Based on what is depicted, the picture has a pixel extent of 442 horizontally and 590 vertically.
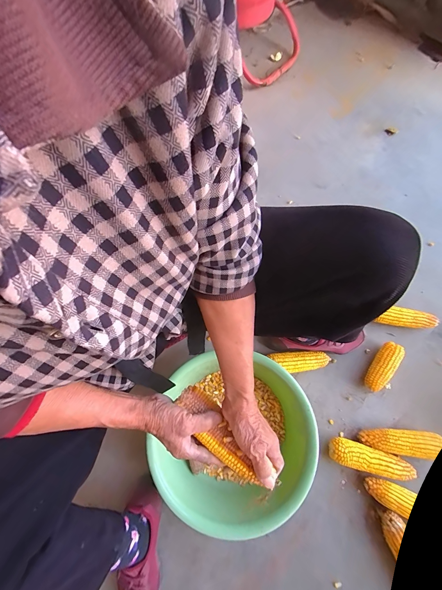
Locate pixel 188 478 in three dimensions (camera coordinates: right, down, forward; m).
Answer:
(-0.073, 0.417, 0.595)

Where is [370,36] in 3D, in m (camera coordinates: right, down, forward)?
(0.624, -1.076, 1.093)

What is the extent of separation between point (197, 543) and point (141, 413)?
46.9cm

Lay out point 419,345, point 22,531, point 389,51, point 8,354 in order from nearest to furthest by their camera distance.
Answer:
point 8,354 → point 22,531 → point 419,345 → point 389,51

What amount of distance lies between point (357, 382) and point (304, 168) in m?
0.730

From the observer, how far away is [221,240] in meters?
0.241

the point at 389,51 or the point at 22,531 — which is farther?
the point at 389,51

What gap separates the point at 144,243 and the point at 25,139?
0.103 meters

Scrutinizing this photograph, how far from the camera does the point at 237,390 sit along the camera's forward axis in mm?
361

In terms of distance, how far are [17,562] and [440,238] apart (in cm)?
112.2

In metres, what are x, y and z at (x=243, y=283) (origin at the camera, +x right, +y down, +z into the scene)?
(0.027, -0.013, 0.304)

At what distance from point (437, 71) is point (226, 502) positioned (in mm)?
1631

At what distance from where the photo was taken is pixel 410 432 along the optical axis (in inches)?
23.71

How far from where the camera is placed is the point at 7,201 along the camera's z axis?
0.071 meters

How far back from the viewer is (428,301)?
73.9 cm

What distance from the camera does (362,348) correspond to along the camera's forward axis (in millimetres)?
705

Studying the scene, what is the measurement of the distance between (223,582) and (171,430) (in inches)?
19.28

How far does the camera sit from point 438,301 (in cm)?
73.4

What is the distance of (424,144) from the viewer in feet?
2.965

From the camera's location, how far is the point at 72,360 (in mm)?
214

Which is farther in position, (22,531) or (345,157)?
(345,157)

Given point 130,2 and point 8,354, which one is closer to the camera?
point 130,2

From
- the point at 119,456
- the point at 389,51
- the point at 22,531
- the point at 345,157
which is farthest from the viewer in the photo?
the point at 389,51
